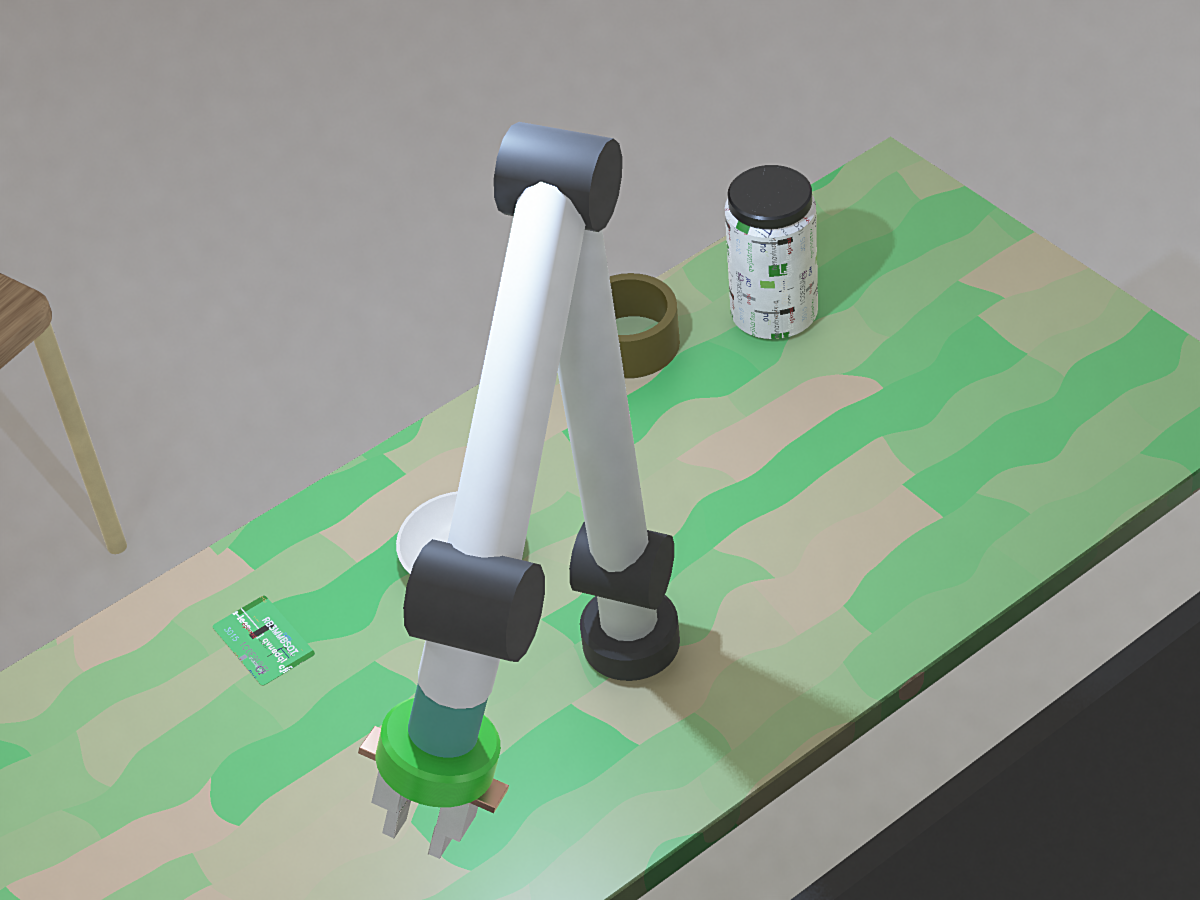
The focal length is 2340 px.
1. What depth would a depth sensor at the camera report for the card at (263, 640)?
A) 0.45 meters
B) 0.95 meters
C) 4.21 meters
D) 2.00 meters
D
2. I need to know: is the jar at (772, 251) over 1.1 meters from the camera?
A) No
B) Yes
B
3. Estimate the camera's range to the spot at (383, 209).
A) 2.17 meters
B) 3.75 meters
B
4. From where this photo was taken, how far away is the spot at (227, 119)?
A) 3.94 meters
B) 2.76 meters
A
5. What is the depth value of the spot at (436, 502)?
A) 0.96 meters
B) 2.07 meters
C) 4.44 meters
B
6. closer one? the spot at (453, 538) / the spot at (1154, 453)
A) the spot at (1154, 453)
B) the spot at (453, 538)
B
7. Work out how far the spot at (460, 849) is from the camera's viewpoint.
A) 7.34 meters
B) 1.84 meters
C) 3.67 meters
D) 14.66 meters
B
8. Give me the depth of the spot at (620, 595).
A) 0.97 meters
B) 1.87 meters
B
